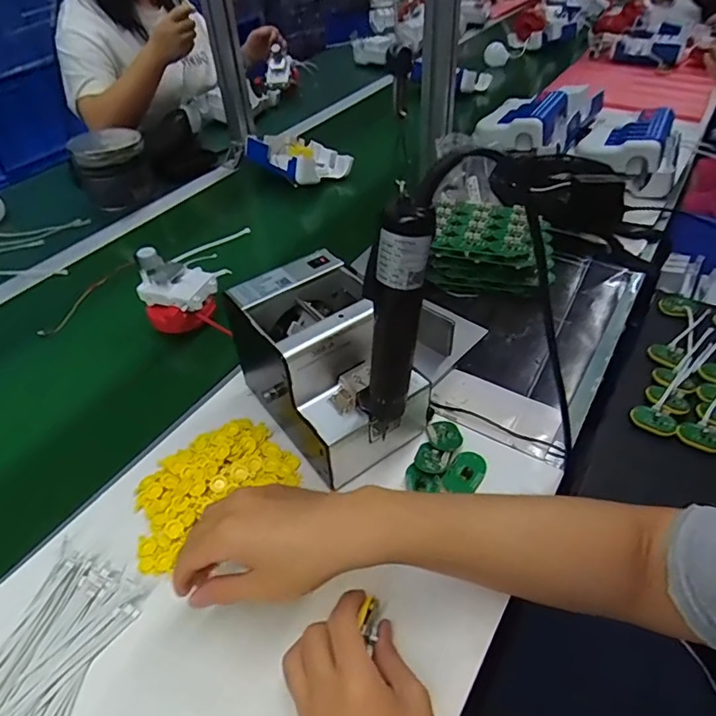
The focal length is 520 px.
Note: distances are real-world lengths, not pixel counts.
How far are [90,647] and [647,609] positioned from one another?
1.430 ft

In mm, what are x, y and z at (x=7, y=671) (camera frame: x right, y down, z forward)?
(-269, 241, 399)

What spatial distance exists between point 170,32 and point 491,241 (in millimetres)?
795

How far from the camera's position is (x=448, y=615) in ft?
1.344

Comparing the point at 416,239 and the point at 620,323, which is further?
the point at 620,323

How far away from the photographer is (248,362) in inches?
23.10

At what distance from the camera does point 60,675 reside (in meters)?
0.398

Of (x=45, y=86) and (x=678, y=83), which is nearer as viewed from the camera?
(x=678, y=83)

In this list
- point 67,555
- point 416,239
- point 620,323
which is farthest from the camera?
point 620,323

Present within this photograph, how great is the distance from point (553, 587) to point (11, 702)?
0.412 metres

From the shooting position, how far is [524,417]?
1.877 feet

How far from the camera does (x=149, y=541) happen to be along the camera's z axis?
18.92 inches

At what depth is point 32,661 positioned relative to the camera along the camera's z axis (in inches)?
15.81

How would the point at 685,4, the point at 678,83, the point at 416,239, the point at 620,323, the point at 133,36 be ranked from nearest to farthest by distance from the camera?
1. the point at 416,239
2. the point at 620,323
3. the point at 133,36
4. the point at 678,83
5. the point at 685,4

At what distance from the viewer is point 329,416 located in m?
0.483

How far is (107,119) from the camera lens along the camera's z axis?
3.582 feet

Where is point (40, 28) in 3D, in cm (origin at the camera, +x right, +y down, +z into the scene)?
(-102.6, -106.7, 167.9)

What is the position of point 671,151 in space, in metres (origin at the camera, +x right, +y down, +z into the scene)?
(0.564, -0.372, 0.935)

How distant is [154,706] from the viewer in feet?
1.297

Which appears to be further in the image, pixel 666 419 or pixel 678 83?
pixel 678 83

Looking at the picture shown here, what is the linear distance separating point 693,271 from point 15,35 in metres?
2.098

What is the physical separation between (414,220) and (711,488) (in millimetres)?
558

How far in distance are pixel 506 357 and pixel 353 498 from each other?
0.335 m
